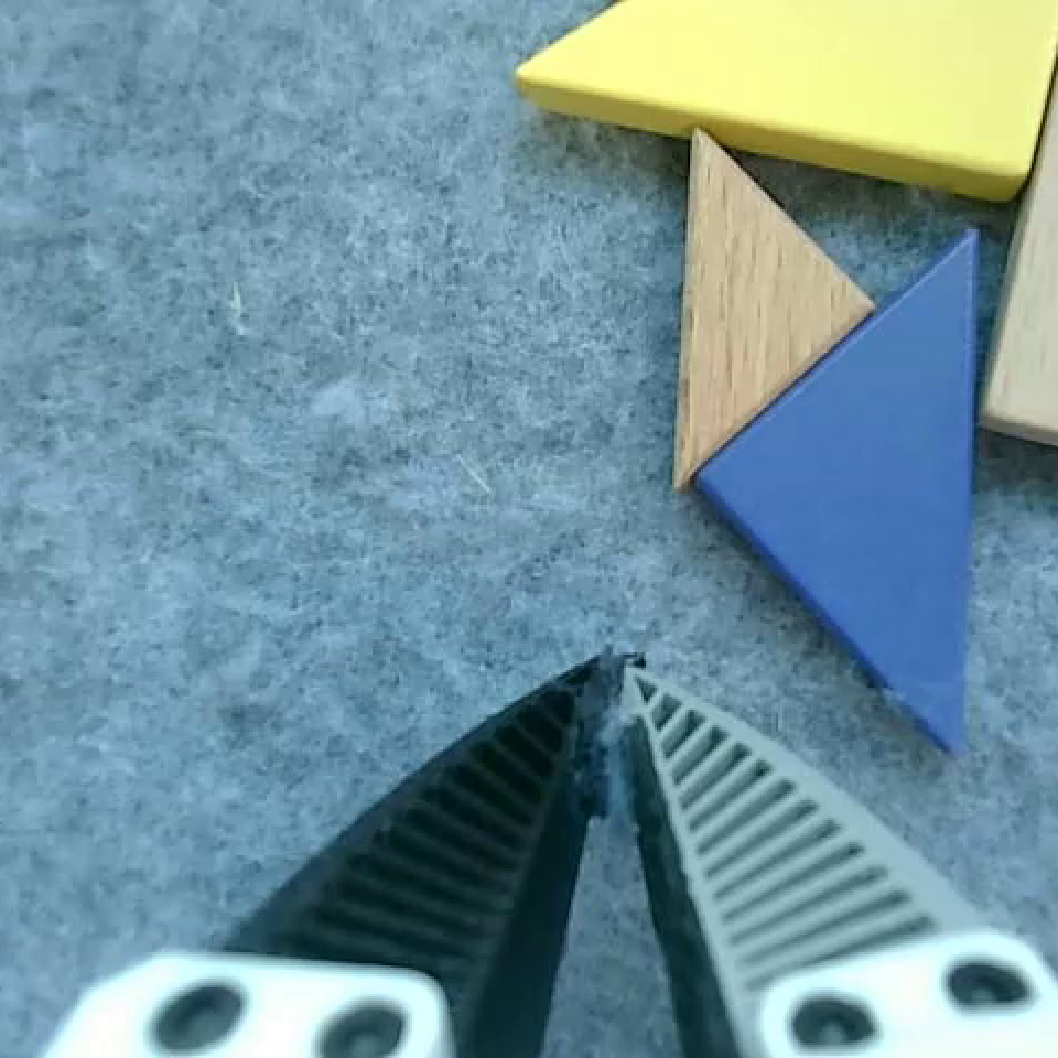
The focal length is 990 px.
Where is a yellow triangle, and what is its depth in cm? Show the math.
Location: (849, 76)
Edge pixels: (530, 100), (1045, 100)
Apparent size = 1045 - 530 = 515 px
True size: about 6.7 cm
Distance = focal length * true size / apparent size = 990 * 6.7 / 515 = 12.9 cm
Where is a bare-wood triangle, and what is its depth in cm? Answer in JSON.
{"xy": [750, 298], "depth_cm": 12.7}
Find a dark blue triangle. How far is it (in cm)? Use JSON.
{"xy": [871, 472], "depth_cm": 12.4}
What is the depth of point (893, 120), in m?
0.13
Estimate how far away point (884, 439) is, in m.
0.12
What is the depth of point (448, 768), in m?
0.10
